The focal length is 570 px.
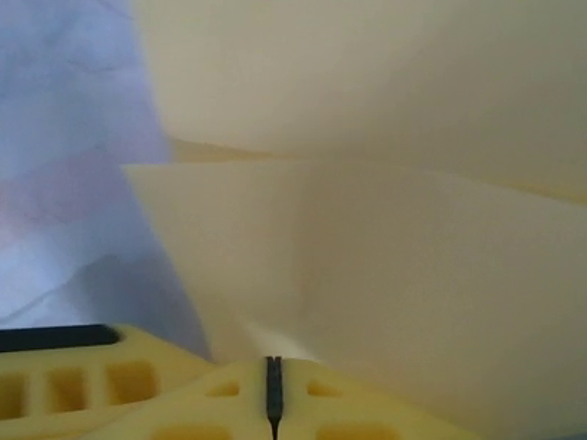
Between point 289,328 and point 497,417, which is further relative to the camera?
point 289,328

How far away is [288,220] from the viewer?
0.311ft

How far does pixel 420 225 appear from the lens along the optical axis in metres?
0.08

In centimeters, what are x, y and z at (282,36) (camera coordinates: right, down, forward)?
(-0.2, -2.6, 7.9)

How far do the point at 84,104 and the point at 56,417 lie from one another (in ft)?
0.22

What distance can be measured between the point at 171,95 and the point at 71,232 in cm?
7.8

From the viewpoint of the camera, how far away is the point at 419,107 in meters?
0.07

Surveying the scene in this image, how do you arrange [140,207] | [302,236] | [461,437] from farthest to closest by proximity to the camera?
[140,207]
[302,236]
[461,437]

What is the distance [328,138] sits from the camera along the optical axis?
8.1cm

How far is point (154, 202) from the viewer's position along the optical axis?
12.2 centimetres

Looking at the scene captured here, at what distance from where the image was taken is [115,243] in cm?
14.4

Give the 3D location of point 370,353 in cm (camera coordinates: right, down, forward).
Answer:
(1.2, 2.1, 9.4)

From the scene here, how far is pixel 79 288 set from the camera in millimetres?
175

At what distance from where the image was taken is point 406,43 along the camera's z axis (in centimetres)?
6.7

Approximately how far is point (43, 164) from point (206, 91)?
0.274 feet

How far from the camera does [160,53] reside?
10.0cm

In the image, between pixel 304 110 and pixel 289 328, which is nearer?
pixel 304 110

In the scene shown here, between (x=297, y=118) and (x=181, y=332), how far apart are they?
0.07 meters

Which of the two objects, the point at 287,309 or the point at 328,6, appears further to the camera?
the point at 287,309

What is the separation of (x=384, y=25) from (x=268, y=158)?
0.03 m

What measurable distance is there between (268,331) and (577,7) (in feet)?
0.26

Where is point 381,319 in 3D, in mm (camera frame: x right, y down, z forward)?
(13, 15, 89)

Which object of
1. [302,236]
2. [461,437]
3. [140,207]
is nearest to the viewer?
[461,437]
